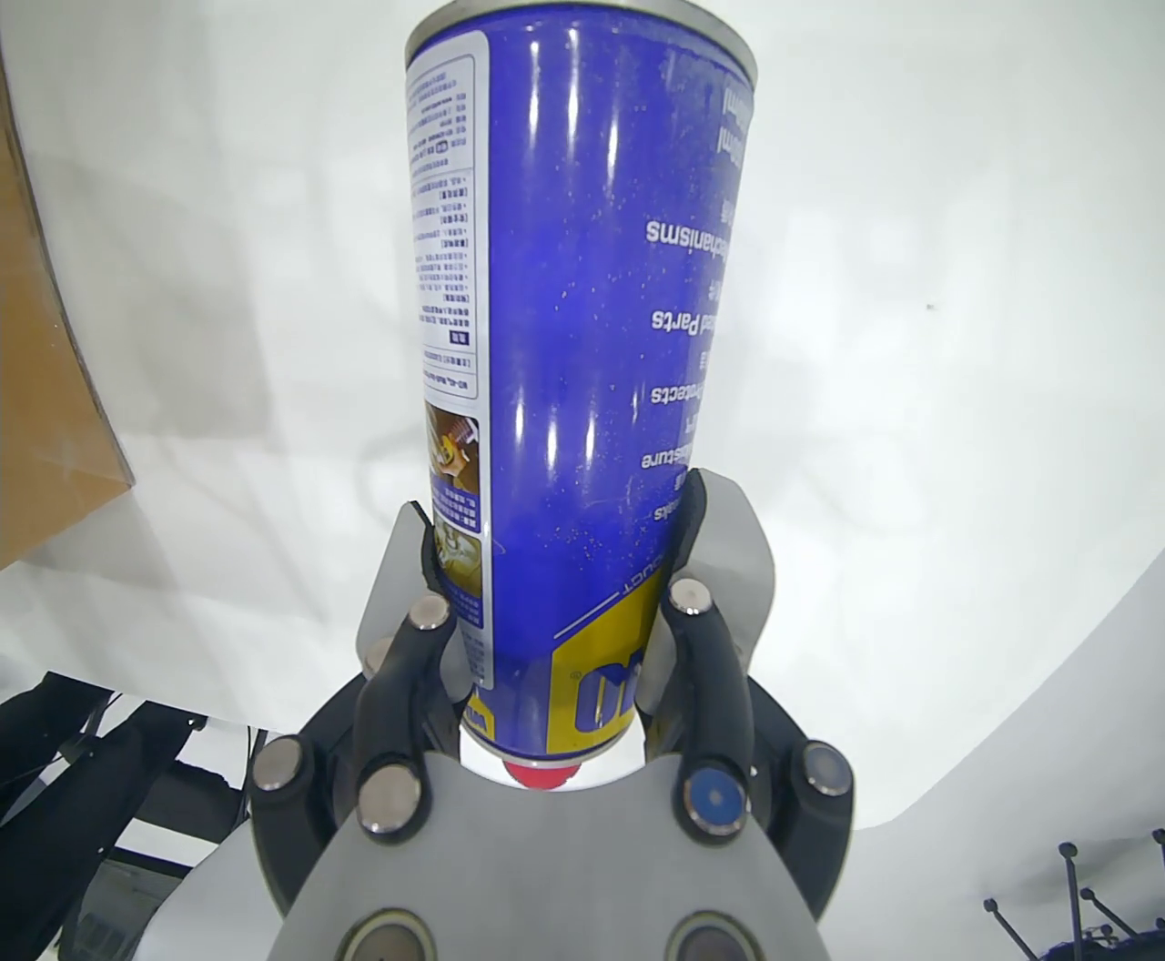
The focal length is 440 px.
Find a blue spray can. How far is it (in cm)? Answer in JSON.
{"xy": [576, 141], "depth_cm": 5.9}
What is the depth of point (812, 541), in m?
0.19
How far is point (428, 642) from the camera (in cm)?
8.3
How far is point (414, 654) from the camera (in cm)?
8.0
